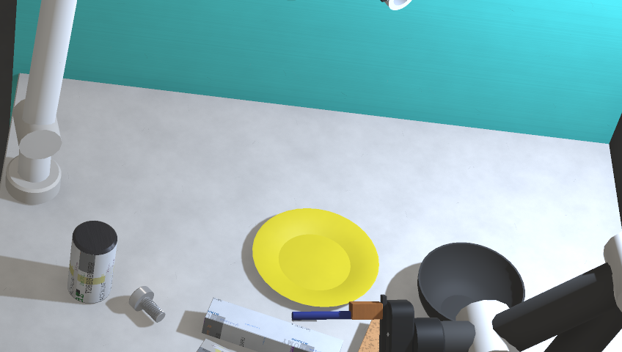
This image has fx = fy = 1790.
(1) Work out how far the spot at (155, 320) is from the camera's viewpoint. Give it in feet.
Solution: ~8.7 ft
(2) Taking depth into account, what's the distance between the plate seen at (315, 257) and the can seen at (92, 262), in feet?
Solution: ~1.3 ft
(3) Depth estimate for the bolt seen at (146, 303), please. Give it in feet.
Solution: ~8.8 ft
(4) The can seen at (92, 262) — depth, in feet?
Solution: ~8.6 ft
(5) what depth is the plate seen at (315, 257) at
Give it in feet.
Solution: ~9.2 ft
